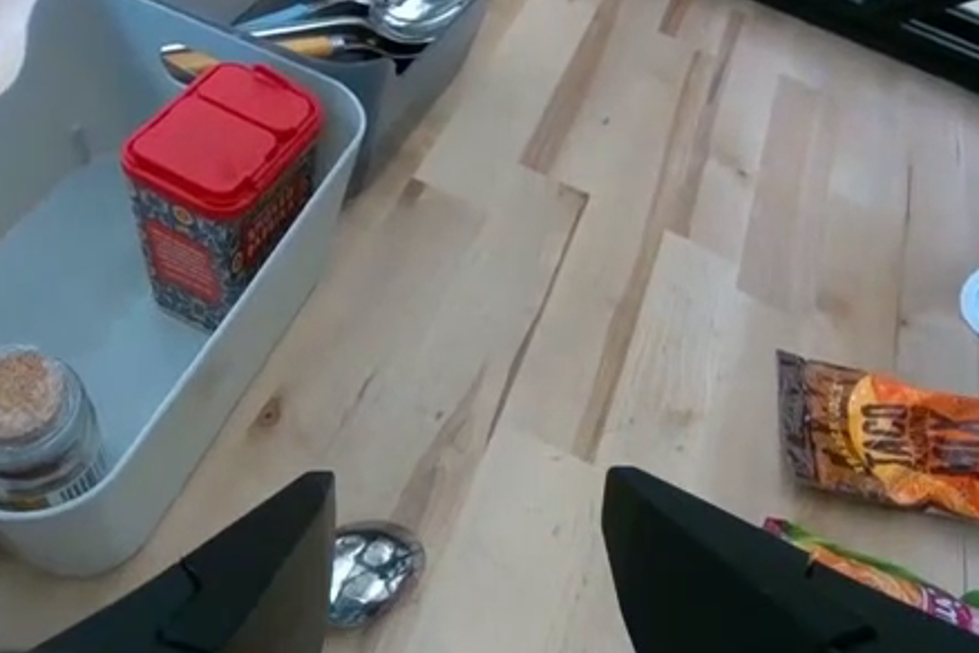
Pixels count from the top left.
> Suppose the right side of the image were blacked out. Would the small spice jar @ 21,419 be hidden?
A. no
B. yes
A
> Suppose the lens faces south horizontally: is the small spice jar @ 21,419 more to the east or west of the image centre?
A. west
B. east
B
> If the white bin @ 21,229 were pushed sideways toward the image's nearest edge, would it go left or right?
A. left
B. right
A
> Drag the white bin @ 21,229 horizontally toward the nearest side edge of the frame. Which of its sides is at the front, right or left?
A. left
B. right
A
